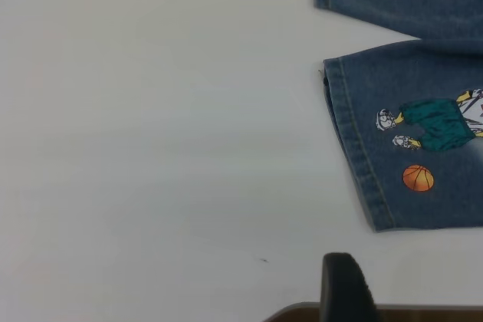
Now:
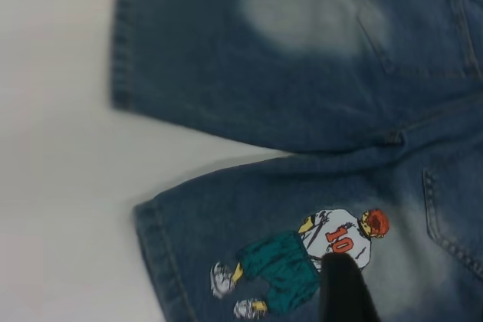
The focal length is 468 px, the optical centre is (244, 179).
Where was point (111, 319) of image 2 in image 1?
[300, 108]
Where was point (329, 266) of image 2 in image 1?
on the gripper
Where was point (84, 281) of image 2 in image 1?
[285, 89]
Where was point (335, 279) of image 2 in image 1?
on the gripper
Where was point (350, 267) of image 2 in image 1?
on the gripper
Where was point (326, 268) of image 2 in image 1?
on the gripper
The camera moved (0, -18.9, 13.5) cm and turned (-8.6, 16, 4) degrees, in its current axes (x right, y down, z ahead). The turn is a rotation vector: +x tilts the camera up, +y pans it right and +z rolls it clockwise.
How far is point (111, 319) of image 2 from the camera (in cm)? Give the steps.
Same point in image 1: (300, 108)
Lens distortion: small
With the camera's turn undone = (300, 108) rotated by (8.6, -16, -4) degrees = (160, 33)
Shift in y = 33 - 319 = -286 px
Pixels from centre = 33 - 179 = -146 px
Depth = (focal length · move down - pixels from centre · move ahead) / shift = (468 · (-18.9) - (-146) · 13.5) / (-286) = (-8845.2 - (-1971)) / (-286) = -6874.2 / (-286) = 24.0 cm
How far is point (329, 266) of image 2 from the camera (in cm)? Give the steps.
Same point in image 1: it moves with the camera, so can't triangulate
Estimated depth ≈ 11.9 cm
